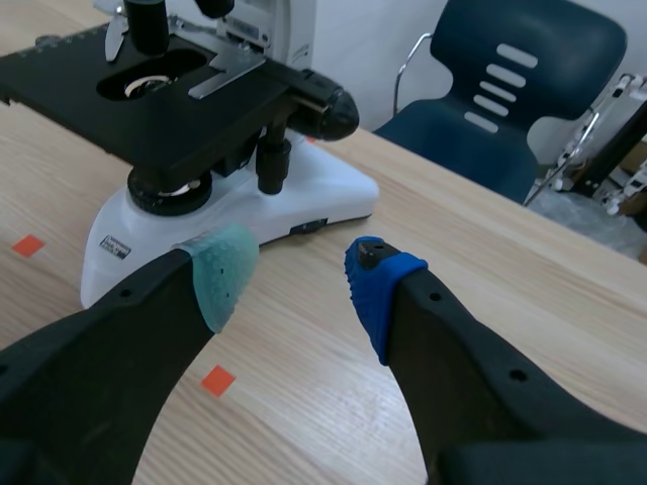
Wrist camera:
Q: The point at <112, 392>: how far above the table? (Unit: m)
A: 0.244 m
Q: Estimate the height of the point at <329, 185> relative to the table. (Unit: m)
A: 0.050 m
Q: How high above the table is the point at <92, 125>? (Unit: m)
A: 0.178 m
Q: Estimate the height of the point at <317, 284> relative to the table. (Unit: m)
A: 0.000 m
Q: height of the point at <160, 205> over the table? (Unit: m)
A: 0.083 m
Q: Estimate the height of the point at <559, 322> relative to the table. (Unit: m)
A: 0.000 m
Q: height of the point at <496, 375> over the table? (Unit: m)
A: 0.267 m
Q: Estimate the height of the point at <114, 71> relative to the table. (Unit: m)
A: 0.179 m
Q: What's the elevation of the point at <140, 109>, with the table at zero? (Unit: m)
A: 0.178 m
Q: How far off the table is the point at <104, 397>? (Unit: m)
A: 0.245 m
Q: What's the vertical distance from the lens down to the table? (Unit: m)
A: 0.317 m
